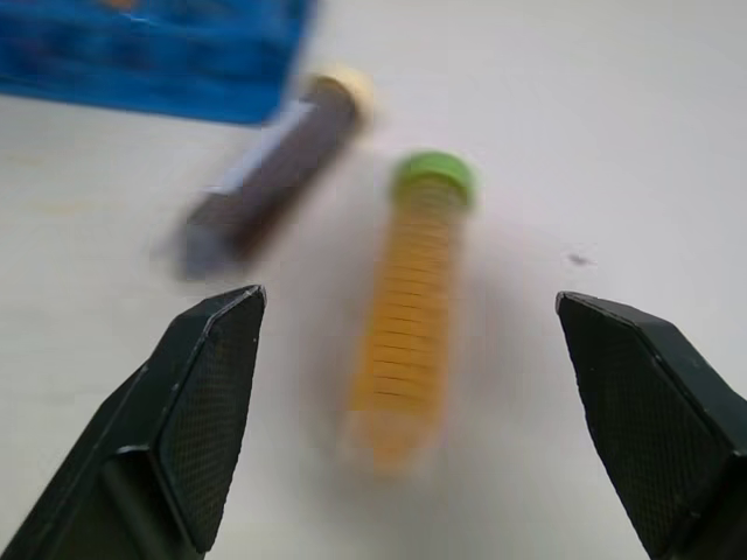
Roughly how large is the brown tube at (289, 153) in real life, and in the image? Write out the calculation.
Real span ≈ 11.8 cm
Edges: (185, 275), (355, 76)
Apparent span = √((355 − 185)² + (275 − 76)²) = 262 px
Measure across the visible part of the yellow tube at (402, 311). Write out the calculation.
Real span ≈ 2.5 cm
Edges: (372, 305), (449, 320)
Apparent span = √((449 − 372)² + (320 − 305)²) = 78 px
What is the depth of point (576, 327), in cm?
9.2
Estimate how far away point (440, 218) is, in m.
0.171
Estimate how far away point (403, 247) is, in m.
0.164
